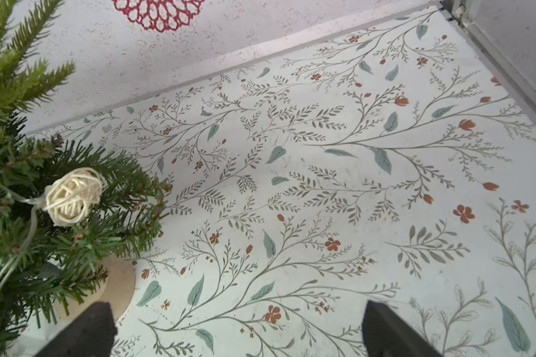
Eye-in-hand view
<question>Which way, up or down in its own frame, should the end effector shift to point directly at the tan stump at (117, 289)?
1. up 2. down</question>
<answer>2</answer>
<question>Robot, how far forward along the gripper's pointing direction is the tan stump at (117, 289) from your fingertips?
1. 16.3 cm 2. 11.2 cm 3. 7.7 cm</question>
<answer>1</answer>
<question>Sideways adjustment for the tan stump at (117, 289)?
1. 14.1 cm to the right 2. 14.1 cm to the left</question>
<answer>2</answer>
